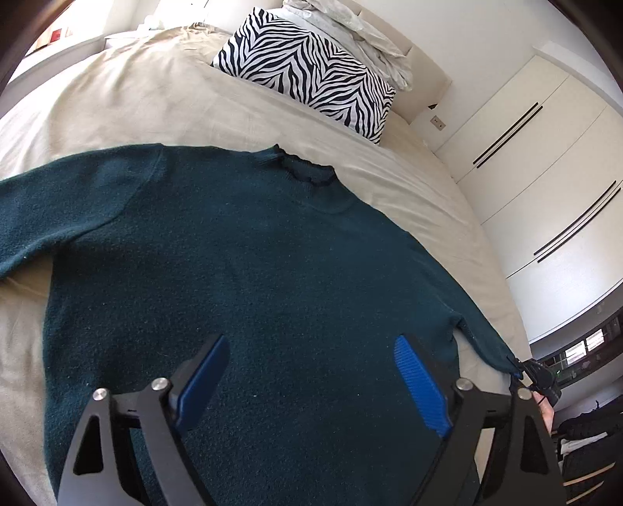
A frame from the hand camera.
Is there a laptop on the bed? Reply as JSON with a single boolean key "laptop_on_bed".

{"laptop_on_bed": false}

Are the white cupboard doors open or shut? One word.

Shut

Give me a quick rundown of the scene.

A dark teal long-sleeved top is laid out on a bed with a cream sheet, and a black-and-white patterned pillow sits near the headboard. Gripper fingers with blue pads reach in from the bottom, and a hand is partly visible at the right by a dark device near the sleeve. Tall white cupboards with long dark handles stand along the right side.

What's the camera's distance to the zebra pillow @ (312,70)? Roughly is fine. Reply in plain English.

Around 54 centimetres.

